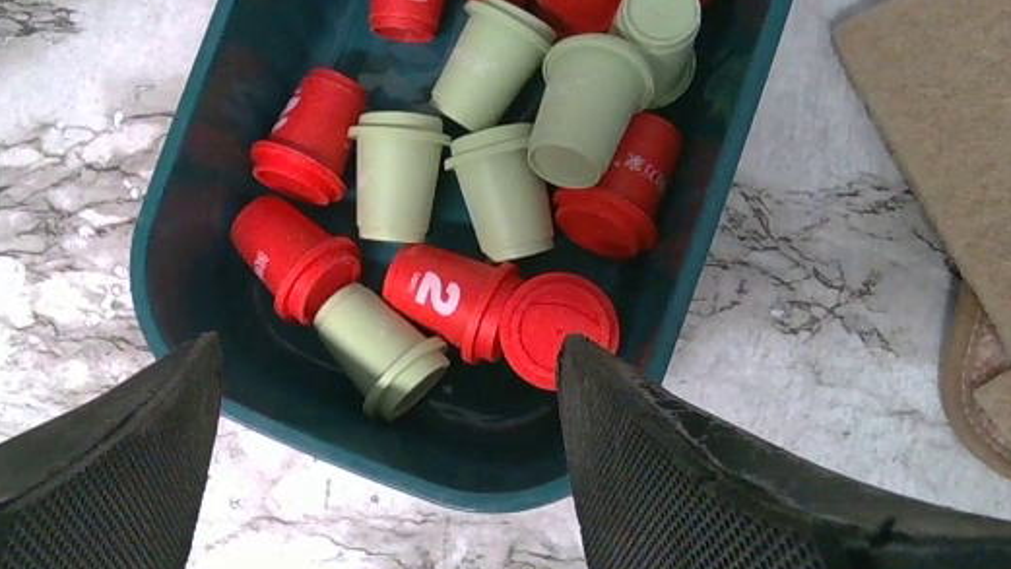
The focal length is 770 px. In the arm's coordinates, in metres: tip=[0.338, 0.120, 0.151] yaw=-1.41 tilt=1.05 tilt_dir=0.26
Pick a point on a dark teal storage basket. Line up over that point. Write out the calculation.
Dark teal storage basket: pixel (480, 447)
Where the gripper would land: (442, 376)
Offset right in the picture: about 0.011 m
Offset up in the picture: about -0.024 m
Picture right, in the arm's axes = (cos(yaw), sin(yaw)) = (cos(-1.41), sin(-1.41)) = (0.160, -0.987)
Picture up, in the arm's axes = (-sin(yaw), cos(yaw)) = (0.987, 0.160)
Move = offset right * picture right + offset up * picture up = 0.011 * (0.160, -0.987) + (-0.024) * (0.987, 0.160) = (-0.022, -0.015) m
New position = tip + move = (0.338, 0.120) + (-0.022, -0.015) = (0.316, 0.105) m
Length of the move = sqrt((-0.022)^2 + (-0.015)^2) = 0.027 m
Lined up to begin with (within 0.02 m)? 0.027 >= 0.02, so no
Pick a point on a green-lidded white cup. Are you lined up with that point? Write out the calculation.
Green-lidded white cup: pixel (501, 49)
Where the gripper would land: (442, 376)
Offset right in the picture: about 0.024 m
Offset up in the picture: about 0.109 m
Picture right, in the arm's axes = (cos(yaw), sin(yaw)) = (cos(-1.41), sin(-1.41)) = (0.160, -0.987)
Picture up, in the arm's axes = (-sin(yaw), cos(yaw)) = (0.987, 0.160)
Move = offset right * picture right + offset up * picture up = 0.024 * (0.160, -0.987) + 0.109 * (0.987, 0.160) = (0.111, -0.006) m
New position = tip + move = (0.338, 0.120) + (0.111, -0.006) = (0.449, 0.114) m
Length of the move = sqrt(0.111^2 + (-0.006)^2) = 0.111 m
Lined up (within 0.02 m)? 0.111 >= 0.02, so no
